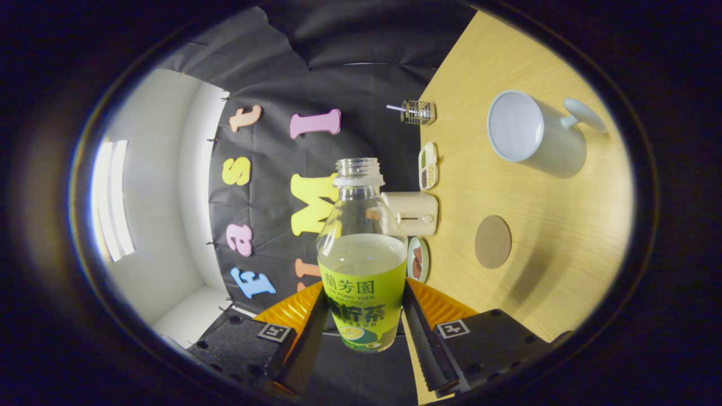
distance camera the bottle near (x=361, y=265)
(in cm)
approx. 9.0 centimetres
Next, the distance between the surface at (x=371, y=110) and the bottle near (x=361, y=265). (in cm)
approx. 88.8 centimetres
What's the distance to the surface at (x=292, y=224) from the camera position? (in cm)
approx. 90.5 centimetres
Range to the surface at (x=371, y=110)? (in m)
approx. 0.767 metres
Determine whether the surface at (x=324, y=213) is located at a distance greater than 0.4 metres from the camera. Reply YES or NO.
YES
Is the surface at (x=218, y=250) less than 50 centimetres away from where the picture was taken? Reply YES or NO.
NO
